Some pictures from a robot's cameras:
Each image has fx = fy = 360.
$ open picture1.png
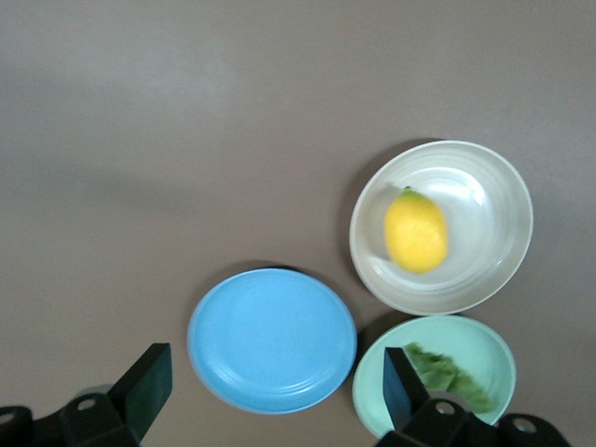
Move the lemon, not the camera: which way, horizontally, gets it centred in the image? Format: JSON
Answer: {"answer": "left"}
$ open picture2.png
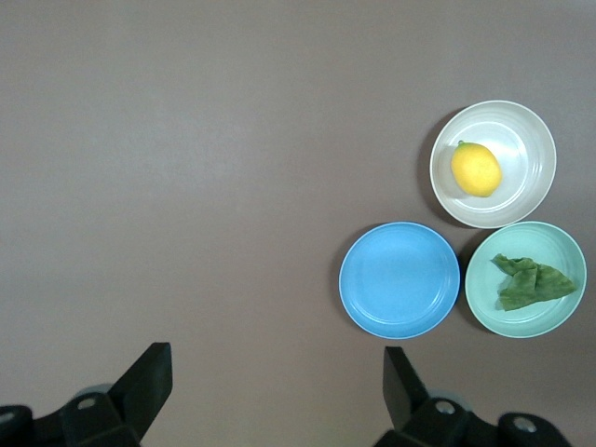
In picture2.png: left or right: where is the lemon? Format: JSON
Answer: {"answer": "right"}
